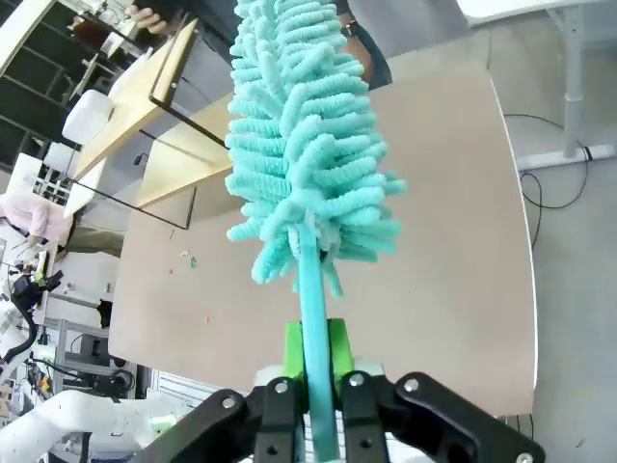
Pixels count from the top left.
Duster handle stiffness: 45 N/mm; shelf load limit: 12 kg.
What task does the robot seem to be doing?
Dusting a wooden shelf
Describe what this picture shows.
A gripper with green fingertips holds a fluffy teal duster over a brown tabletop, with a small wooden shelf with a dark metal frame nearby and people and equipment in the background.
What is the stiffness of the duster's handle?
The duster's handle has a stiffness of 45 N/mm.
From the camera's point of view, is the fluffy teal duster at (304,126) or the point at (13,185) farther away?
The point at (13,185).
